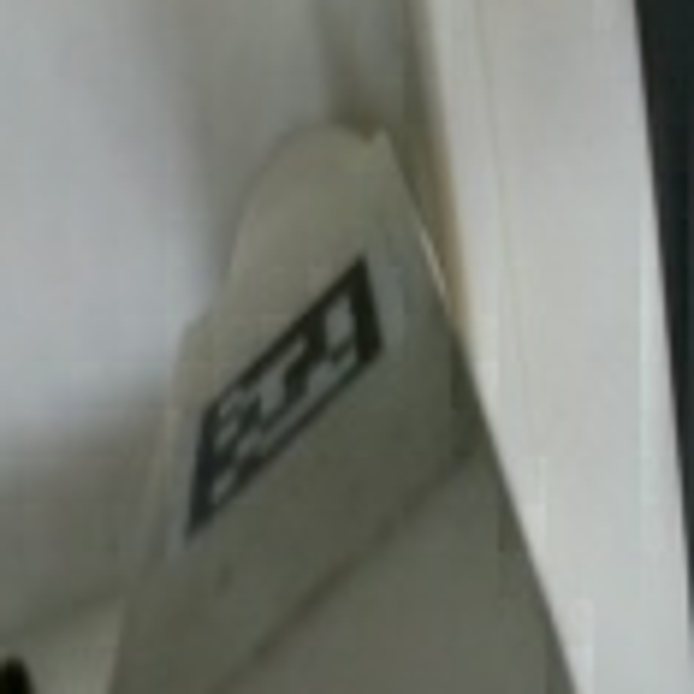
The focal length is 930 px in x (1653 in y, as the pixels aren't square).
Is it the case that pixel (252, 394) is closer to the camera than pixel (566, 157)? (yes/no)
yes
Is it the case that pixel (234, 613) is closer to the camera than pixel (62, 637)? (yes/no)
yes
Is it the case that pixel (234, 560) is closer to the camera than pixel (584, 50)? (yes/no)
yes
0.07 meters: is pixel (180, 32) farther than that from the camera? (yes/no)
yes
